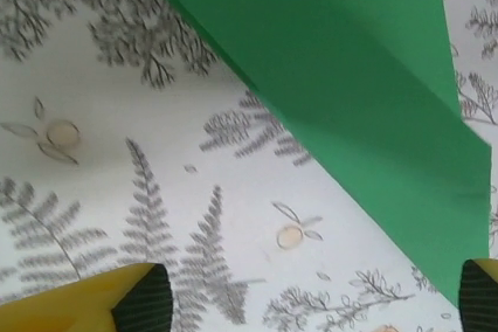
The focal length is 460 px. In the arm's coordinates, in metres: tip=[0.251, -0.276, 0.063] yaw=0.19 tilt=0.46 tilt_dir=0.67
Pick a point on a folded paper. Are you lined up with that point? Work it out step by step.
Folded paper: pixel (313, 43)
Going straight down, the gripper lands at: (247, 192)
Offset right in the image ~ 0.019 m
Offset up in the image ~ 0.043 m
Image right, in the arm's axes = (cos(yaw), sin(yaw)) = (cos(0.19), sin(0.19)) = (0.982, 0.189)
Image up, in the arm's axes = (-sin(yaw), cos(yaw)) = (-0.189, 0.982)
Move = offset right * image right + offset up * image up = 0.019 * (0.982, 0.189) + 0.043 * (-0.189, 0.982) = (0.011, 0.046) m
Target = tip + move = (0.251, -0.276) + (0.011, 0.046) = (0.262, -0.230) m
Distance to move = sqrt(0.011**2 + 0.046**2) = 0.047 m
Lined up (within 0.02 m)? 0.047 >= 0.02, so no
